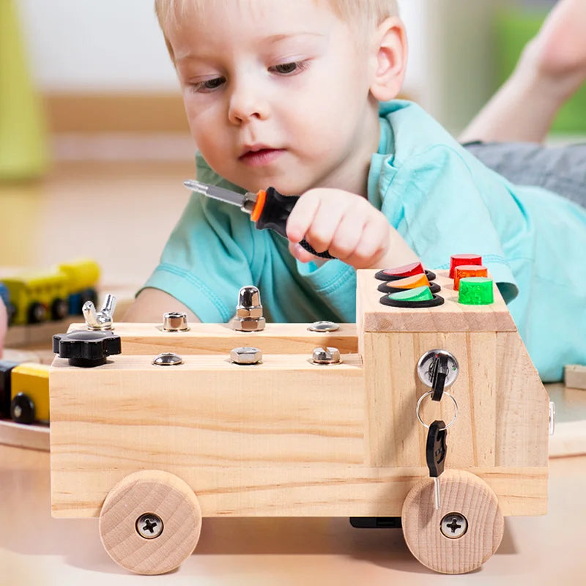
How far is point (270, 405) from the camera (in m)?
1.004
